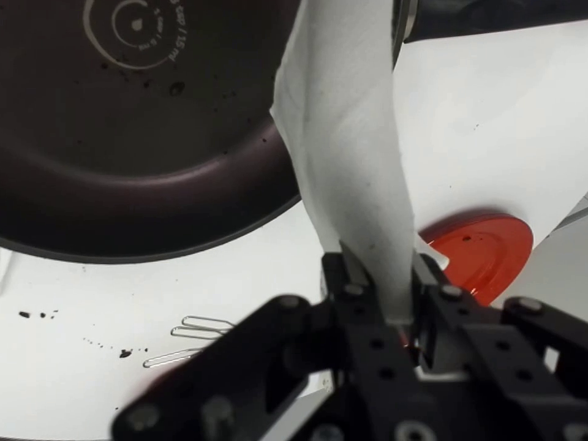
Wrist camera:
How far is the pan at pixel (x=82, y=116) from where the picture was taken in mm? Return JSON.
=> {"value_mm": 308}
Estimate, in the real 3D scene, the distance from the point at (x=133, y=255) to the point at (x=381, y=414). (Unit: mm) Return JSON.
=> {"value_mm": 296}
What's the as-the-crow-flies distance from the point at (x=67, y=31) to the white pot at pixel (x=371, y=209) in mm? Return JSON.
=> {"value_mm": null}
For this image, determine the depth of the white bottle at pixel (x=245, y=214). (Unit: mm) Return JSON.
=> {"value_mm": null}
